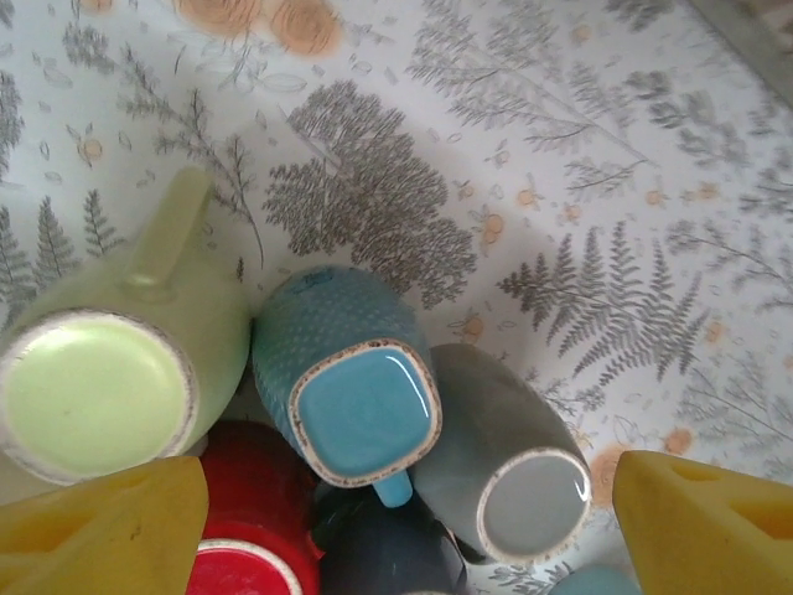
Query: How far in front of the tool tip does the teal square-based mug near (366, 410) sit along the tool axis, ignoring sideways offset? In metres, please. Format: JSON
Result: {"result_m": 0.062}
Query: How far in front of the tool tip does the grey mug near (527, 490) sit along the tool axis, ignoring sideways offset? In metres, please. Format: JSON
Result: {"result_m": 0.068}
Query: How far in front of the tool tip does the green mug near (100, 386) sit along the tool axis, ignoring sideways offset? In metres, please. Format: JSON
Result: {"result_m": 0.047}
Query: How far in front of the tool tip does the red mug near (242, 546) sit along the tool axis, ignoring sideways offset? In metres, please. Format: JSON
Result: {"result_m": 0.051}
Query: Tell me the sideways distance I'd have to cover to line up with the red mug near (242, 546). In metres, please. Format: JSON Positive means right.
Result: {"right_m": -0.061}
Query: Give me the in-plane correction for aiming the gripper at the grey mug near (527, 490). In metres, please. Format: JSON Count right and up as positive.
Result: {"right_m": 0.048, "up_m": -0.078}
Query: Is the arm lined up on the teal square-based mug near (366, 410), give or take 0.02m? Format: JSON
Result: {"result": false}
Query: by how far is the red mug near (242, 546) above or below the gripper axis in the wrist cam image
In metres, please. Format: JSON Count up as positive.
Result: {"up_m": -0.090}
